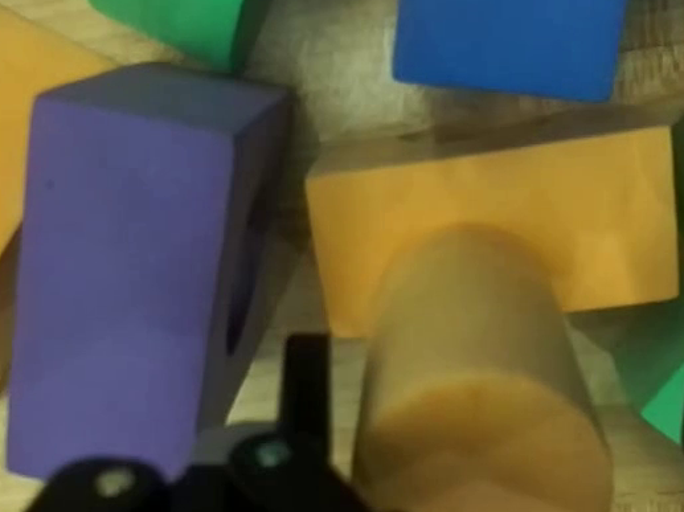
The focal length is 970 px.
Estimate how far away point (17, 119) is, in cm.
22.4
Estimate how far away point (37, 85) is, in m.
0.228
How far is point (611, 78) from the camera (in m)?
0.157
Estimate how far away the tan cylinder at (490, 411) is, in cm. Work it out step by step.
Physical size ≈ 3.6 cm
Edge pixels: (353, 460), (584, 379)
Apparent size = √((584 − 353)² + (460 − 379)²) = 245 px
Depth = focal length × physical size / apparent size = 970 × 3.6 / 245 = 14.3 cm
